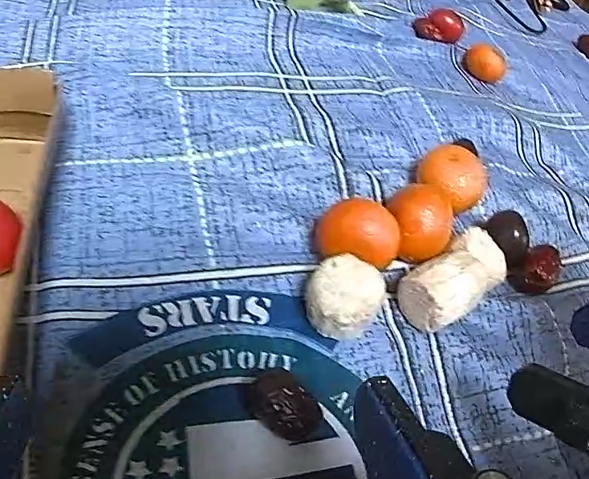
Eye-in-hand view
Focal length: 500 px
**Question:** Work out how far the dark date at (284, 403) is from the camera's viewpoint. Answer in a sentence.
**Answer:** The dark date at (284, 403) sits about 151 mm away.

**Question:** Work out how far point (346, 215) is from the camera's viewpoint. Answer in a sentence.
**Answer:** Point (346, 215) sits about 190 mm away.

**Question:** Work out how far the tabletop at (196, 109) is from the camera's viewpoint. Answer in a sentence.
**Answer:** The tabletop at (196, 109) sits about 232 mm away.

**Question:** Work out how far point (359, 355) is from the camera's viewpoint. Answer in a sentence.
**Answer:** Point (359, 355) sits about 185 mm away.

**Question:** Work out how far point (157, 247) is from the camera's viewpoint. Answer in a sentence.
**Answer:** Point (157, 247) sits about 194 mm away.

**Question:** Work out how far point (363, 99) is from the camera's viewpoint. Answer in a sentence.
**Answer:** Point (363, 99) sits about 295 mm away.

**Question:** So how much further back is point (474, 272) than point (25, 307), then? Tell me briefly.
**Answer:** 26 mm farther.

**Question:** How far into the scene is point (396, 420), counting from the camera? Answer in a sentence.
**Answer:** The camera is 97 mm from point (396, 420).

